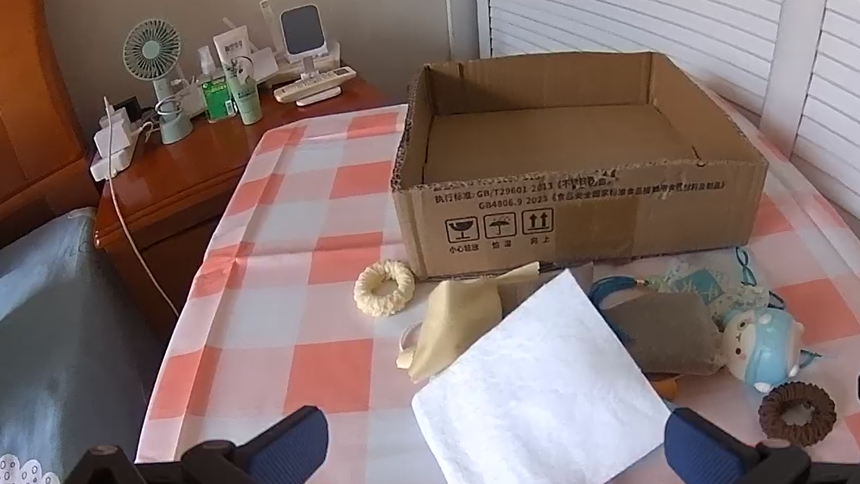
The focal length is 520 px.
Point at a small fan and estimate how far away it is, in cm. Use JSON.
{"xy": [154, 63], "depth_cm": 64.0}
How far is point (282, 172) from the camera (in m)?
0.490
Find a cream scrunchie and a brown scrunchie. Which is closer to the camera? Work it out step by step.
Cream scrunchie: at (384, 290), depth ≈ 35.9 cm
Brown scrunchie: at (798, 415), depth ≈ 26.1 cm
Compare the depths: 26.1 < 35.9
Closer: brown scrunchie
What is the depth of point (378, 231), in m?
0.409
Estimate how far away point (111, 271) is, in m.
0.610
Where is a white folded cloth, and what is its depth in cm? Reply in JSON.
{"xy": [538, 413], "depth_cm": 22.6}
